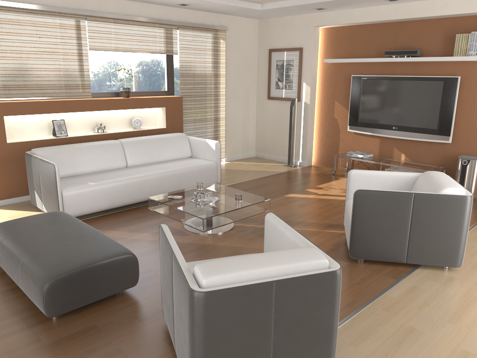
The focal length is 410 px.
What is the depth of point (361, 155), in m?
6.436
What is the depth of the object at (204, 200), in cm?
421.9
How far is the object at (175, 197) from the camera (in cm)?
426.5
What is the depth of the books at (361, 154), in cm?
644.1
